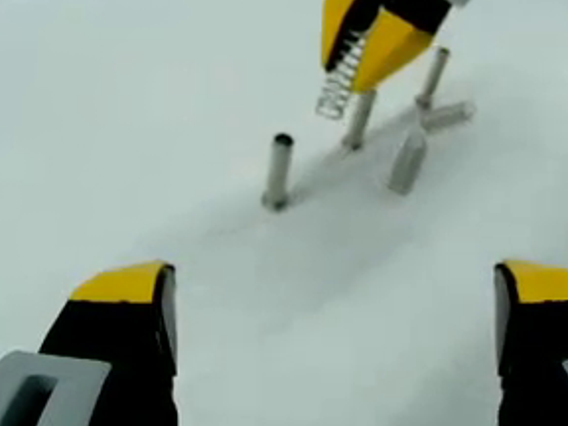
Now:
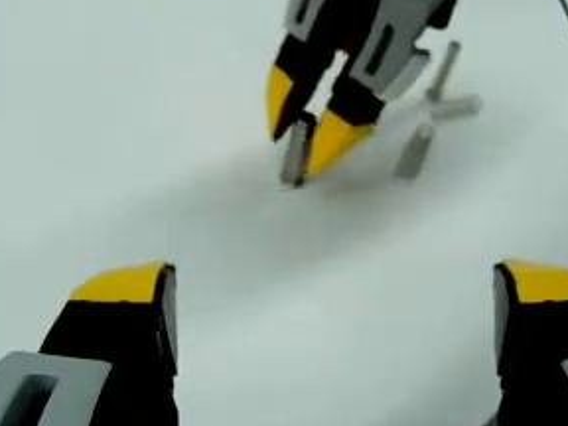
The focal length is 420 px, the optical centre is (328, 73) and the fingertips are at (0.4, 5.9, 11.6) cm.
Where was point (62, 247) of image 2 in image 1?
[56, 281]
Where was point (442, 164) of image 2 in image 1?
[437, 173]
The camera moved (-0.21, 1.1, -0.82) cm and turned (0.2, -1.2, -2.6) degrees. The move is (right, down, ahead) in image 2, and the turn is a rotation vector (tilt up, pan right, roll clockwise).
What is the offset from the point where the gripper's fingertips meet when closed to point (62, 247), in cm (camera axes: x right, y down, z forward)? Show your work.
Match in image 1: (56, 281)
Lens distortion: too large to triangulate
Estimated depth: about 19.2 cm
Right of the camera: about -15.5 cm
Down from the camera: about 10.1 cm
Offset = (right, down, depth) - fingertips = (-15.5, 10.1, 19.2) - (0.4, 5.9, 11.6) = (-15.9, 4.2, 7.6) cm
Would closing now pinch that exact spot? no
